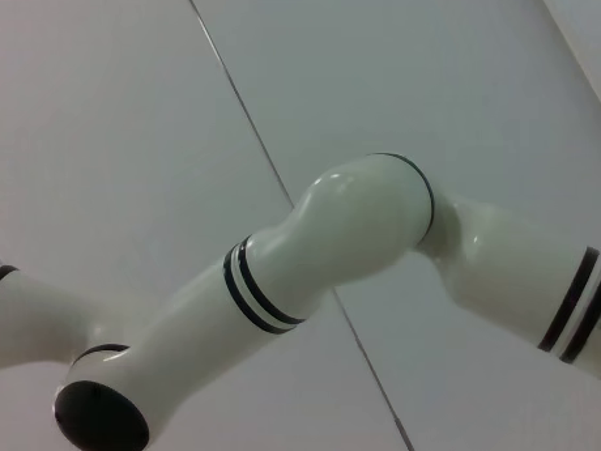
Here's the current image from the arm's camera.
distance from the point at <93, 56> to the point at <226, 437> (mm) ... 464
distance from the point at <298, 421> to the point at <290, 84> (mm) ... 390
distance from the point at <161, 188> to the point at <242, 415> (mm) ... 273
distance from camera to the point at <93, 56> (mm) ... 945
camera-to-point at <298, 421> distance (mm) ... 898
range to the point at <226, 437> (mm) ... 896
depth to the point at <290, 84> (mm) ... 938
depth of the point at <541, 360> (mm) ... 901
